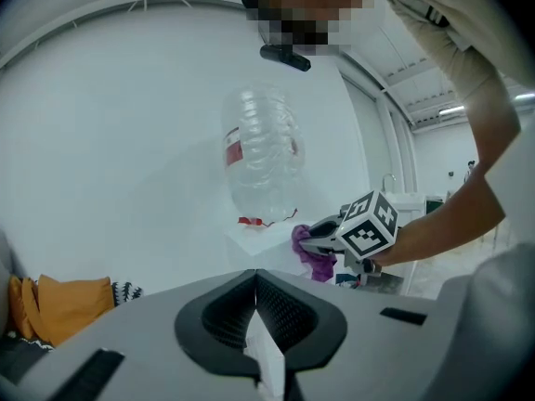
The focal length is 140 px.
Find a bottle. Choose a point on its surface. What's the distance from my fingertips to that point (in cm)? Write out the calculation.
Where the fingertips would meet: pixel (260, 262), depth ≈ 11.0 cm
Bottle: pixel (262, 156), depth ≈ 38.0 cm
Ahead = object depth − fingertip depth = 38.0 − 11.0 = 27.0 cm
Right of the fingertips ≈ 2.4 cm
Down from the fingertips ≈ -17.1 cm
Total distance = √(ahead² + right² + down²) = √(27.0² + 2.4² + (-17.1)²) = 32.0 cm
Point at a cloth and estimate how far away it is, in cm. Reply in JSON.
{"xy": [307, 256], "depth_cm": 31.2}
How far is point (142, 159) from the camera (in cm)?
52.7
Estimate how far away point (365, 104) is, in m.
1.587
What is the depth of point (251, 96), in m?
0.385
